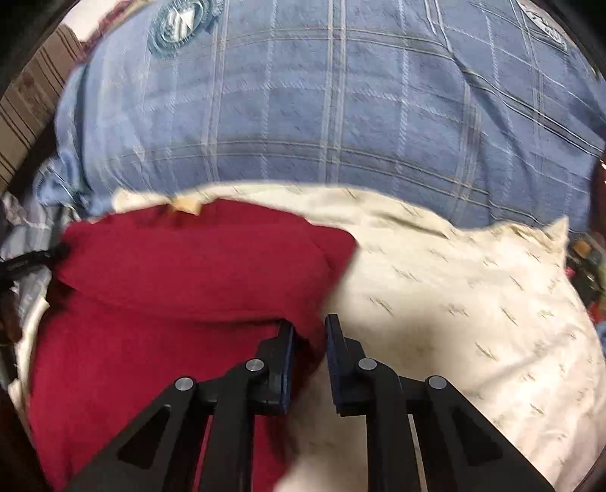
Range to the point at x=335, y=237, in centimeters? Return JSON.
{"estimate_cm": 22.1}
What is the depth value of the point at x=493, y=186, in centimeters? Return JSON.
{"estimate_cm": 19.6}
What's the spatial distance between the point at x=493, y=186 and the point at x=192, y=338, in centimeters? Return JSON.
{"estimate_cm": 33.1}
How far is the point at x=181, y=254 from where the picture was taken, in centimeters? Return JSON.
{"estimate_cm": 20.2}
